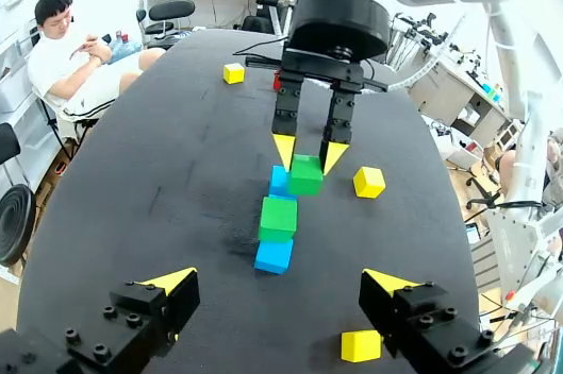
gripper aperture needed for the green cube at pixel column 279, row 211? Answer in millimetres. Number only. 30
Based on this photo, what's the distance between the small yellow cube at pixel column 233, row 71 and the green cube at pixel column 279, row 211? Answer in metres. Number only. 0.309
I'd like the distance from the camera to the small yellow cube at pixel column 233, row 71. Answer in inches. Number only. 14.5
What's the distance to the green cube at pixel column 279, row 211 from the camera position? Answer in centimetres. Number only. 19.4
